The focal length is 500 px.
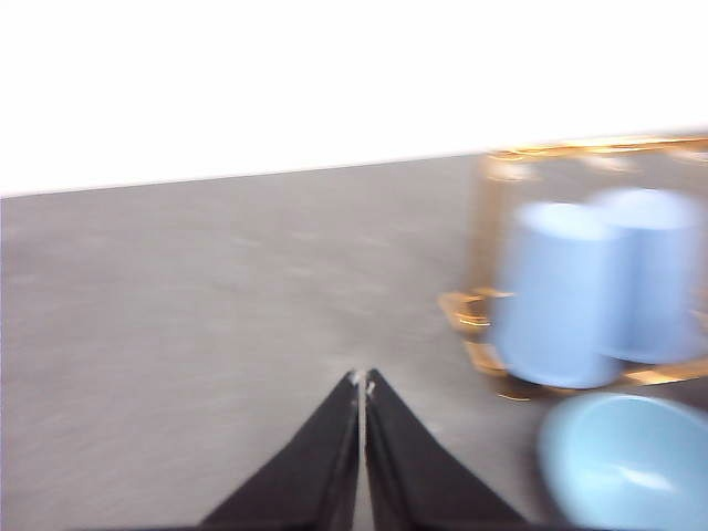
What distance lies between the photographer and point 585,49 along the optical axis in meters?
0.787

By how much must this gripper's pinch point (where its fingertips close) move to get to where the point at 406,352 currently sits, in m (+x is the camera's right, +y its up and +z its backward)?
(0.038, -0.046, -0.316)

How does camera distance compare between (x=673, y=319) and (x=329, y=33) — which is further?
(x=329, y=33)

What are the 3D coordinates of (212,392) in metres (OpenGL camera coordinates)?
(-0.120, -0.101, -0.405)

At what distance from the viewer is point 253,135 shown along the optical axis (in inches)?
28.70

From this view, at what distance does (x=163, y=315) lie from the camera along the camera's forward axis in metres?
0.482

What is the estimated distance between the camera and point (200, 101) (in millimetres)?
685

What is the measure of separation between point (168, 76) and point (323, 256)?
0.328 meters

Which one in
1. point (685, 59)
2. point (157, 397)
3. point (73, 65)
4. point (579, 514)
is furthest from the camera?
point (685, 59)

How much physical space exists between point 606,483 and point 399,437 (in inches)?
11.82

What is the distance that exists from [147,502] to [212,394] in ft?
0.304

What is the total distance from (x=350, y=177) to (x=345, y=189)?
0.038 meters

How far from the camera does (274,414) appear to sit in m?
0.385

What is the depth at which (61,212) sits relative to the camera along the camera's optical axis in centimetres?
65.0

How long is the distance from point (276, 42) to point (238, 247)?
0.289 metres

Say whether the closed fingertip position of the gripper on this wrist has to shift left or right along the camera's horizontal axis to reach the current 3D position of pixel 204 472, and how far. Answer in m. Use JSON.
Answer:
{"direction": "left", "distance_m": 0.109}

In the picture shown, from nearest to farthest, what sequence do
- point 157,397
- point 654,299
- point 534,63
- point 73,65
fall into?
1. point 654,299
2. point 157,397
3. point 73,65
4. point 534,63

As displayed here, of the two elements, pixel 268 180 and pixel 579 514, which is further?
pixel 268 180

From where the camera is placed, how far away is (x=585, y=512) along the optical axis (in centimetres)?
30.9

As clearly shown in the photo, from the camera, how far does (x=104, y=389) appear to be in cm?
40.7

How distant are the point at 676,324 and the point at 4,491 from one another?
48.2cm

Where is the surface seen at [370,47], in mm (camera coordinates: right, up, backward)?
(11, 305, -701)

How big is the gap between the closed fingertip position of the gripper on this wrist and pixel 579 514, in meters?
0.254

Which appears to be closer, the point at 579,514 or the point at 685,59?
the point at 579,514

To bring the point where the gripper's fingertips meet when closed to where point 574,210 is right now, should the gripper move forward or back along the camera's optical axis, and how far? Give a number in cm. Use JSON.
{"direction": "forward", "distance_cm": 21.3}

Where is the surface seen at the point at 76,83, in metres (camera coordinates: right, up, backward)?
(-0.359, 0.230, -0.635)

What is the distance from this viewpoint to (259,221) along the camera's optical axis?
630 mm
